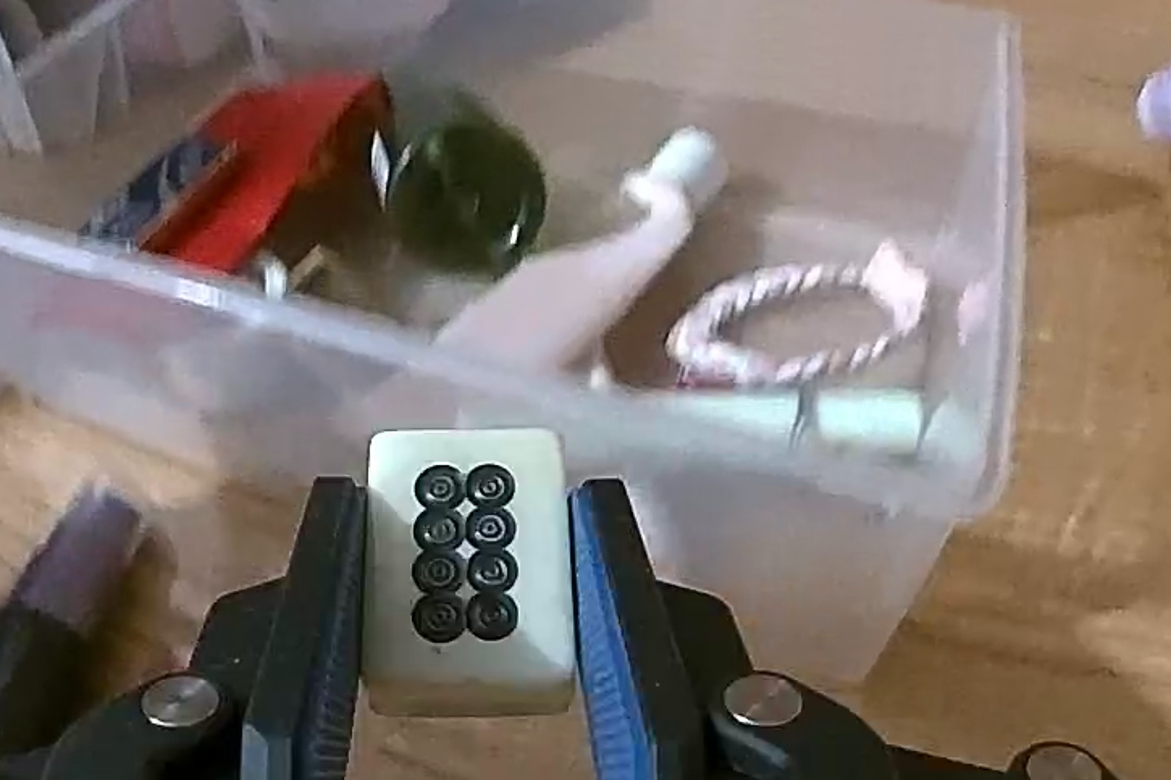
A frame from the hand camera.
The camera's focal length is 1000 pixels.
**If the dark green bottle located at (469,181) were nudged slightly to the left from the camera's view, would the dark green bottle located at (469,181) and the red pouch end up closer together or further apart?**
Closer together.

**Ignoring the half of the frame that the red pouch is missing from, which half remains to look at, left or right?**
Left.

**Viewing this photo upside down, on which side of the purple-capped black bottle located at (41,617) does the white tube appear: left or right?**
Left.

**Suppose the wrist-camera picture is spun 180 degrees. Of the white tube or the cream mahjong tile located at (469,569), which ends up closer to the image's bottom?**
The white tube.

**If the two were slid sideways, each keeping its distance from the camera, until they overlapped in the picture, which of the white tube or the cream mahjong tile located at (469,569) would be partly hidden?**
The white tube.

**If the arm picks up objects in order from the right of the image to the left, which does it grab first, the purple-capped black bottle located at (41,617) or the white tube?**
The white tube.

